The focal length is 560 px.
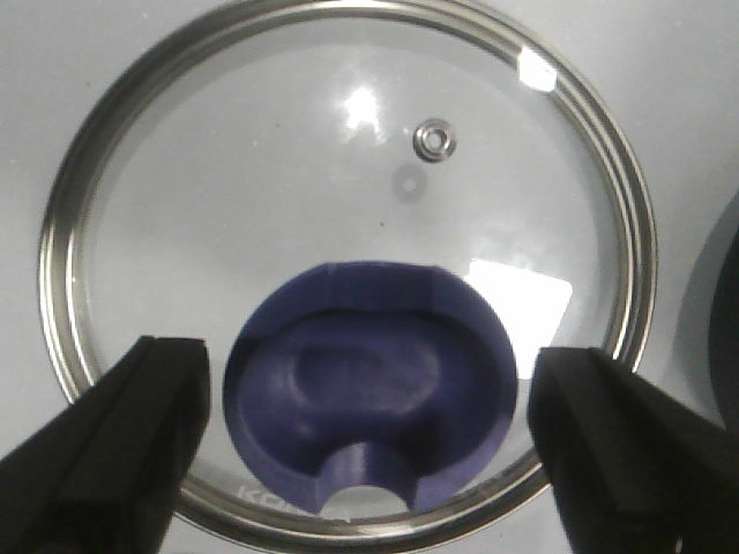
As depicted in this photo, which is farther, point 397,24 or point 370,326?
point 397,24

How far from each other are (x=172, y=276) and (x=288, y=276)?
3.4cm

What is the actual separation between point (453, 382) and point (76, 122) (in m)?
0.121

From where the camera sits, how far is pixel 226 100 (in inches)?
6.16

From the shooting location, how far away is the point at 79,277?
16.7 centimetres

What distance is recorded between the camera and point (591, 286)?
0.182 metres

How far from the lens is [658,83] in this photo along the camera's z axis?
6.45 inches

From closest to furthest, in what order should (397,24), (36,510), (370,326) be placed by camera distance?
(36,510), (370,326), (397,24)

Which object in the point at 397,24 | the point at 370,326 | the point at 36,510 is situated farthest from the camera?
the point at 397,24

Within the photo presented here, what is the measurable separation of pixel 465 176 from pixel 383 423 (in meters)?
0.077

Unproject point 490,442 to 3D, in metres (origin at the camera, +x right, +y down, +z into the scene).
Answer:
(0.027, 0.043, 0.127)

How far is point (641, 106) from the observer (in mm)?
166

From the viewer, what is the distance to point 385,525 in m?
0.196

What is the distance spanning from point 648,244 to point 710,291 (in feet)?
0.104

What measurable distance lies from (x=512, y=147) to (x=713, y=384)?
0.337 ft

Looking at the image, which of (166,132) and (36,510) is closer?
(36,510)

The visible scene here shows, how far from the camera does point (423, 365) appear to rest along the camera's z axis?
0.128 meters

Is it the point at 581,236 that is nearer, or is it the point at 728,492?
the point at 728,492

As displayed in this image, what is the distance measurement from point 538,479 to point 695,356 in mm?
67

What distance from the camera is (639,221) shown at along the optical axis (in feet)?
0.559

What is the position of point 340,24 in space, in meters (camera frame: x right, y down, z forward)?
(-0.008, -0.061, 0.153)

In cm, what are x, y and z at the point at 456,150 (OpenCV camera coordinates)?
(2.5, -2.9, 16.5)

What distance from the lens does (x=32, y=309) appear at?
16.9 cm
